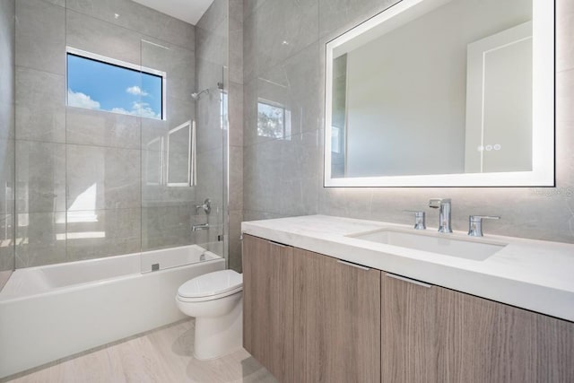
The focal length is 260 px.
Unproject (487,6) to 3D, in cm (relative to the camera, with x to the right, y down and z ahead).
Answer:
(84, -78, 108)

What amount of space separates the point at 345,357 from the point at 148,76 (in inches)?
98.1

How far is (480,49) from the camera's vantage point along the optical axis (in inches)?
43.3

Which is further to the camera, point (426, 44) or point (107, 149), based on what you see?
point (107, 149)

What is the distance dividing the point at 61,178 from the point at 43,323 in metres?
1.25

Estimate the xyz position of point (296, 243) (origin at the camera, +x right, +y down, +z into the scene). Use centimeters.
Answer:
(4, 23, 111)

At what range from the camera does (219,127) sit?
248 centimetres

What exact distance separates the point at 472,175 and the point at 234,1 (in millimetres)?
2678

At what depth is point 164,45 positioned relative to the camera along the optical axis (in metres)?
2.82

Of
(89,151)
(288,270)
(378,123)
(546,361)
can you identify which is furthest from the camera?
(89,151)

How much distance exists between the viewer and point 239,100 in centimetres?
255

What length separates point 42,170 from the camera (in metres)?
2.22

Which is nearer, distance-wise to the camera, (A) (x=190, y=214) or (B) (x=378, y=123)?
(B) (x=378, y=123)

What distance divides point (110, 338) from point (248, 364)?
1.04 m

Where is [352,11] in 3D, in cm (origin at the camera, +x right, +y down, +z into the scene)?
(40, -110, 156)

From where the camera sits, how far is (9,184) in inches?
78.5

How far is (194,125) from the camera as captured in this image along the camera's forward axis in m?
2.40

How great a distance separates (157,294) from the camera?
205 cm

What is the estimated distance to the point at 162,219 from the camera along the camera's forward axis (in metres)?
2.29

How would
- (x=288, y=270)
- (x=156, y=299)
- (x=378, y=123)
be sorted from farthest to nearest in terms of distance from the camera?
(x=156, y=299) > (x=378, y=123) > (x=288, y=270)

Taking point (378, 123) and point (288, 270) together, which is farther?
point (378, 123)

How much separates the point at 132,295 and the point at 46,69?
2.09 metres

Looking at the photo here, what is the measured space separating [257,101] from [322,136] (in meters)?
0.92
